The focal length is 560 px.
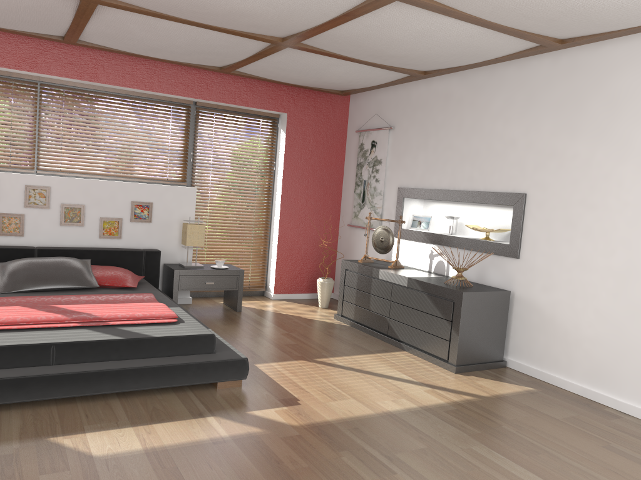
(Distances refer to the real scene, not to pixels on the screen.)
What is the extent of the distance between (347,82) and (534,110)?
186cm

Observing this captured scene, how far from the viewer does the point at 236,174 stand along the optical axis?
244 inches

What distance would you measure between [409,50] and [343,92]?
2.14m

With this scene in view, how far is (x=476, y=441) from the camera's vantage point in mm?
2933

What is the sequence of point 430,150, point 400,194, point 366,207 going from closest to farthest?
1. point 430,150
2. point 400,194
3. point 366,207

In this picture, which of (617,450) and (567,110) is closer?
(617,450)

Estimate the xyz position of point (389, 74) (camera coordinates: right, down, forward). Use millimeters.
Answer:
(623, -1505, 5045)

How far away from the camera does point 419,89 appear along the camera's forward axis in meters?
5.45

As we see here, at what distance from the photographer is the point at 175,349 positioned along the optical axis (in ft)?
11.0

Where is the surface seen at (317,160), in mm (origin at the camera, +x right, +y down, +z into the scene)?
(-40, -915, 6412)

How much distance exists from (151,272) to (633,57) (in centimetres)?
431

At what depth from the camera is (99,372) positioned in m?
3.01

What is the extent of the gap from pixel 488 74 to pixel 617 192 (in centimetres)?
158

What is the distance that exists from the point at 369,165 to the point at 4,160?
3.58 m

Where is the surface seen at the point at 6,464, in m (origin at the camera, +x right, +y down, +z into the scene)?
(-1.31, 0.94, 2.32)

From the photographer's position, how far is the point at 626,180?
3.60 meters

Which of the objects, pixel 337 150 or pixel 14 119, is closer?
pixel 14 119

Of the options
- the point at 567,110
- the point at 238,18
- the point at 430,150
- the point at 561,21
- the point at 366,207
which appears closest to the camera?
the point at 561,21

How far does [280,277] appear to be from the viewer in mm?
6349

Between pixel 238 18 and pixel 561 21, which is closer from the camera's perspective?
pixel 561 21

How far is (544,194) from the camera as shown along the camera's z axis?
4.15 meters

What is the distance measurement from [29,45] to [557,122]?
4453mm

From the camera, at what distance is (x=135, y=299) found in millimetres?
4159
